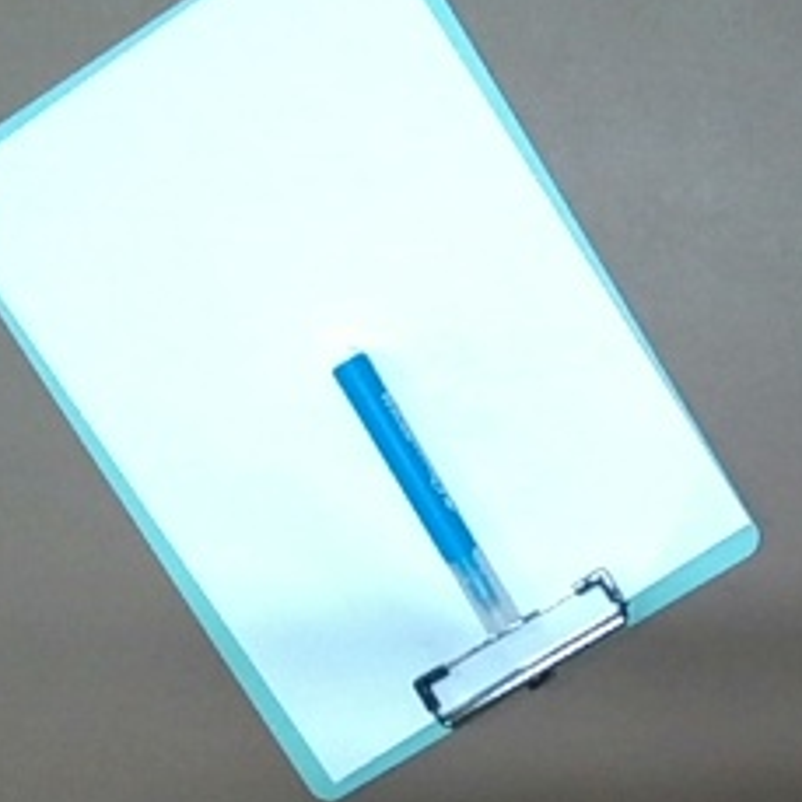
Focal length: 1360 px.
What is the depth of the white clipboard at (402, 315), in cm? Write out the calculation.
Real size: about 22.1 cm
Edge pixels: (119, 496), (568, 210)
Size in pixels = sqrt((568 - 119)^2 + (496 - 210)^2) = 532 px
Depth = focal length * real size / size in pixels = 1360 * 22.1 / 532 = 56.5 cm
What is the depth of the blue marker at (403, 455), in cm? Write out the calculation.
Real size: about 12.8 cm
Edge pixels: (347, 359), (506, 627)
Size in pixels = sqrt((506 - 347)^2 + (627 - 359)^2) = 312 px
Depth = focal length * real size / size in pixels = 1360 * 12.8 / 312 = 55.8 cm
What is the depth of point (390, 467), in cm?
54.8
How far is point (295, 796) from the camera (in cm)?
58.9
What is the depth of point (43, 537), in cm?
57.5
